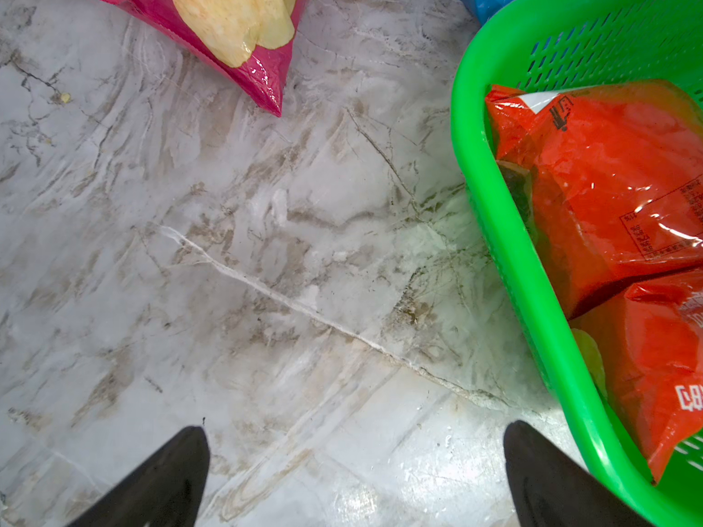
Question: Should you shift left or right to be lined up with the larger magenta-pink bag @ <234, 22>?
Answer: left

Question: How far is the red chip bag @ <640, 184> from where the fingertips are? No need to be exact.
Answer: approx. 7 inches

Question: The larger magenta-pink bag @ <234, 22>: how far in front of the fingers, along the direction the hand points? No need to be exact.
Answer: approx. 7 inches

Question: As viewed from the wrist camera, by how much is the larger magenta-pink bag @ <234, 22> above or below the gripper's line? No need to be exact.
Answer: 5 inches up

